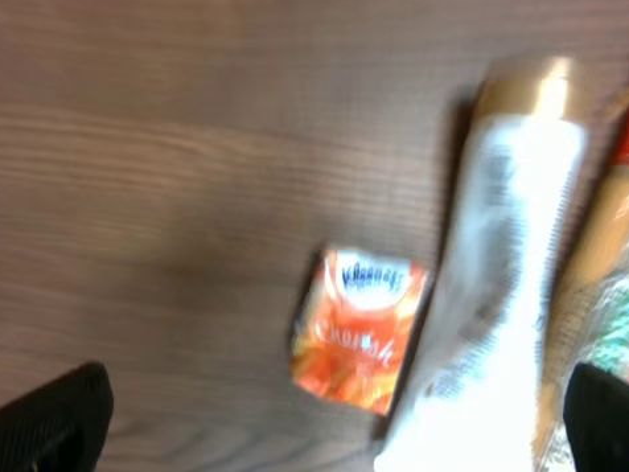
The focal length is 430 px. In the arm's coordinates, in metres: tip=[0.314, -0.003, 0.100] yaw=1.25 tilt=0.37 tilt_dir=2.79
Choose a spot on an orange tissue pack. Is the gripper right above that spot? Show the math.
Orange tissue pack: pixel (354, 324)
Going straight down, the gripper lands at: (327, 288)
Error right in the image ≈ 0.013 m
Error up in the image ≈ -0.017 m
Image right, in the arm's axes = (cos(yaw), sin(yaw)) = (cos(1.25), sin(1.25)) = (0.315, 0.949)
Image up, in the arm's axes = (-sin(yaw), cos(yaw)) = (-0.949, 0.315)
Move = error right * image right + error up * image up = 0.013 * (0.315, 0.949) + (-0.017) * (-0.949, 0.315) = (0.020, 0.007) m
Goal = tip + move = (0.314, -0.003) + (0.020, 0.007) = (0.334, 0.004) m
Length of the move = sqrt(0.020^2 + 0.007^2) = 0.021 m
Lined up (within 0.02 m)? 0.021 >= 0.02, so no
